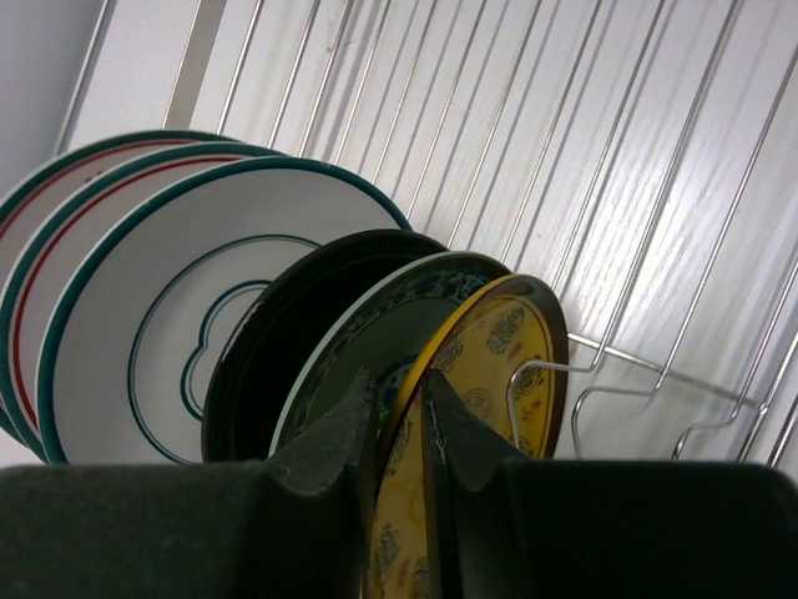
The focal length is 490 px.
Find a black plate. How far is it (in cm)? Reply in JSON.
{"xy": [281, 330], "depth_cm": 17.8}
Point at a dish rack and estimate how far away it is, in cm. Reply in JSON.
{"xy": [600, 144], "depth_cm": 25.7}
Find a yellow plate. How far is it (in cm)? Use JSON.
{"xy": [508, 325], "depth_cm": 19.4}
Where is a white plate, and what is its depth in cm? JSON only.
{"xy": [145, 317], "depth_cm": 18.4}
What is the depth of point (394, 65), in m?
0.312
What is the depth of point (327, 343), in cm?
15.9
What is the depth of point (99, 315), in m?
0.169
